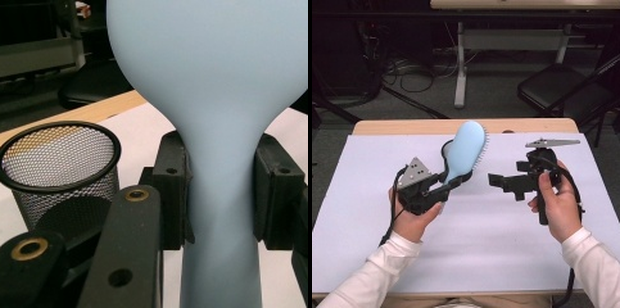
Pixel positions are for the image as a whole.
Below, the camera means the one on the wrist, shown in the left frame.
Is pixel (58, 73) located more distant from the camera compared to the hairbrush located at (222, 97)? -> yes
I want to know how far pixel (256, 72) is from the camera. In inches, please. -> 2.9 in
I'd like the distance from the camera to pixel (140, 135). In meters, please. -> 0.422 m
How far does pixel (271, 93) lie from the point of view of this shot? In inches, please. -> 3.0 in
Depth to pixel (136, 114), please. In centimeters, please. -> 46.9 cm
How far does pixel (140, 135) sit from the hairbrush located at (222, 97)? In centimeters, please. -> 34.6 cm
